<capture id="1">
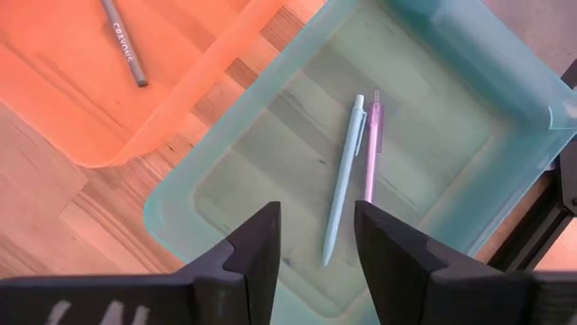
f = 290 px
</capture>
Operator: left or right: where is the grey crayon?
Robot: Left
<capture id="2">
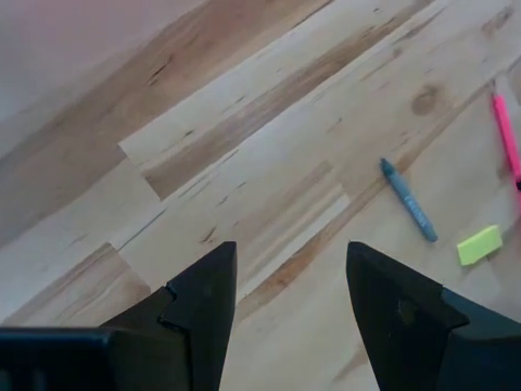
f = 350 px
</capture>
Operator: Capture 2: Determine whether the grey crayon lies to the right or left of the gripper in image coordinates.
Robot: Right
